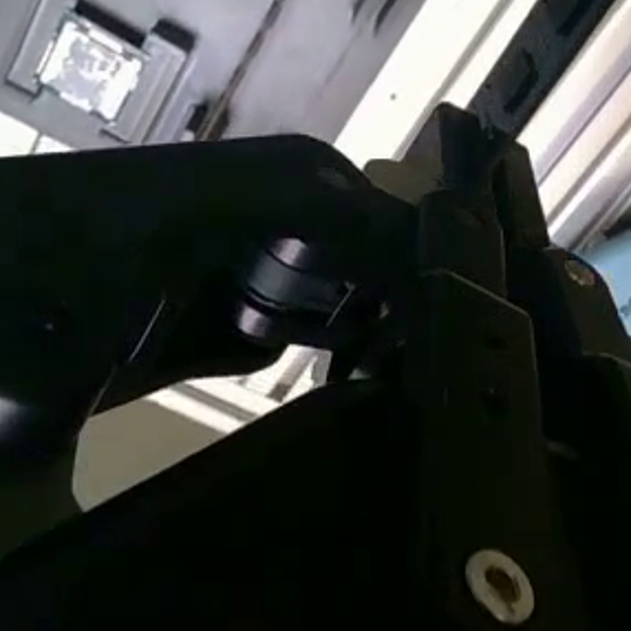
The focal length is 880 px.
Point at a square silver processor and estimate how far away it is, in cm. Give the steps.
Location: (91, 67)
Opposite edges: (48, 46), (131, 92)
Span in pixels = sqrt((131 - 48)^2 + (92 - 46)^2) = 95 px
True span: about 3.7 cm
Depth = focal length * true span / span in pixels = 880 * 3.7 / 95 = 34.3 cm
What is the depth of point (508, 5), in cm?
36.7
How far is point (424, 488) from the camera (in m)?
0.07
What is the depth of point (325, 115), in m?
0.38
